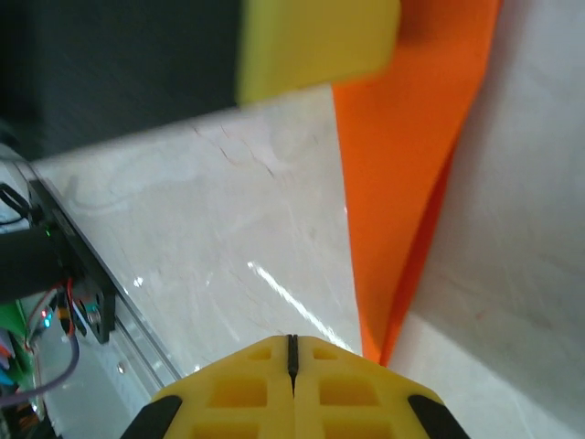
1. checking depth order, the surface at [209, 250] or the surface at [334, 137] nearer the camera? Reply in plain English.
Looking at the surface at [209, 250] and the surface at [334, 137], the camera sits closer to the surface at [334, 137].
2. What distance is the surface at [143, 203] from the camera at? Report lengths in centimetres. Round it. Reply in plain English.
The distance between the lens and the surface at [143, 203] is 22 cm.
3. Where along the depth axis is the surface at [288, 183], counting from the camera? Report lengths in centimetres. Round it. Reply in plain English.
From where the picture was taken, the surface at [288, 183] is about 13 cm away.
